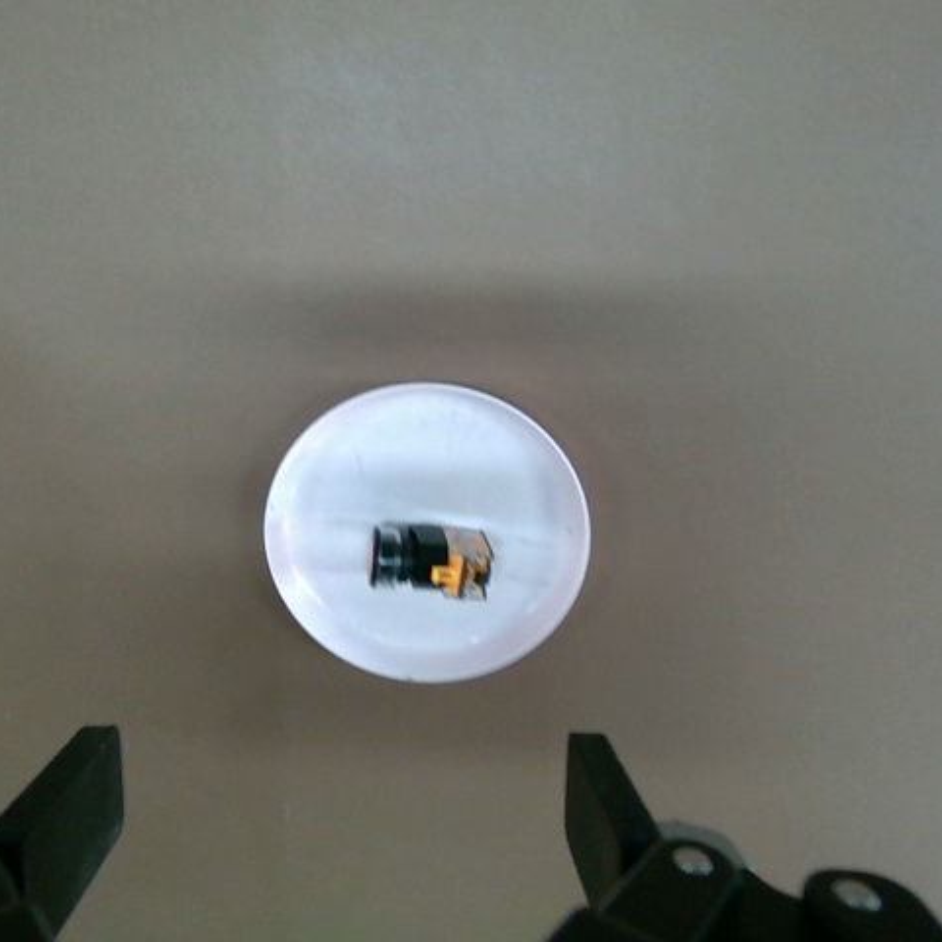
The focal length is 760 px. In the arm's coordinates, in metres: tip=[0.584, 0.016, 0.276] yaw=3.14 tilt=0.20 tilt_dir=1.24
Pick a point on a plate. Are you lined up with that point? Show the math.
Plate: at (411, 452)
Going straight down, the gripper lands at: (408, 429)
Offset right in the image ≈ 0.001 m
Offset up in the image ≈ -0.014 m
Image right, in the arm's axes = (cos(yaw), sin(yaw)) = (cos(3.14), sin(3.14)) = (-1.000, 0.002)
Image up, in the arm's axes = (-sin(yaw), cos(yaw)) = (-0.002, -1.000)
Move = offset right · image right + offset up · image up = 0.001 · (-1.000, 0.002) + (-0.014) · (-0.002, -1.000) = (-0.001, 0.014) m
Target = tip + move = (0.584, 0.016) + (-0.001, 0.014) = (0.583, 0.030) m
Length of the move = √((-0.001)² + 0.014²) = 0.014 m
Lined up (within 0.02 m)? 0.014 < 0.02, so yes
